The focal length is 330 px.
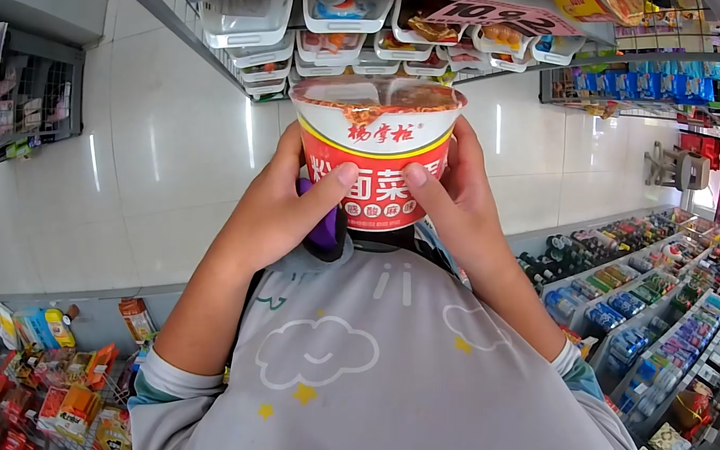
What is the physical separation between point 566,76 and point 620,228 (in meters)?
1.186

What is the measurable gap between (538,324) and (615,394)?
3.632ft

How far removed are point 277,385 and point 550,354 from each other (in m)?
0.290

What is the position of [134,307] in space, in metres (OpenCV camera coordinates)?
(-0.975, 0.347, 1.103)

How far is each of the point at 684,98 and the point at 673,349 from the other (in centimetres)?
98.1

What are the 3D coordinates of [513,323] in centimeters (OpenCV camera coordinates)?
(14.8, 9.9, 28.3)

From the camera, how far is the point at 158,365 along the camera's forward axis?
26.3cm

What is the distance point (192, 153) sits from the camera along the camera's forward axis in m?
1.303

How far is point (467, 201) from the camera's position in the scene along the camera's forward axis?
0.255 meters

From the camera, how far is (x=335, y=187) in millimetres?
226

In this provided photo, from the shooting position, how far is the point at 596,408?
0.226m

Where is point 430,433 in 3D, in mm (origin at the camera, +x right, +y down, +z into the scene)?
(38, 127, 164)

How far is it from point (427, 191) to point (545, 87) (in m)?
1.764

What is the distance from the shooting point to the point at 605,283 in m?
1.241

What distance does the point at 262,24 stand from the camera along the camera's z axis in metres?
0.424

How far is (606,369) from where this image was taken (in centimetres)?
99.8

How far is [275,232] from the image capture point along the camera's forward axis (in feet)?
0.785
